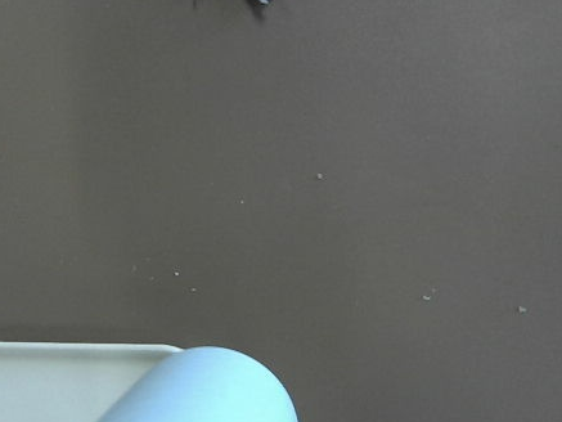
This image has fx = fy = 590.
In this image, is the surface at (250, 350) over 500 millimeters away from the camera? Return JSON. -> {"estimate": false}
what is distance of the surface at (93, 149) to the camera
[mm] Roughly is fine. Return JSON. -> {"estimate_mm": 340}
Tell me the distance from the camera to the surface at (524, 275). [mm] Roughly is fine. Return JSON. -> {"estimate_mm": 305}
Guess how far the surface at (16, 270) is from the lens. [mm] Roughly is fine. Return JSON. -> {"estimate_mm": 342}
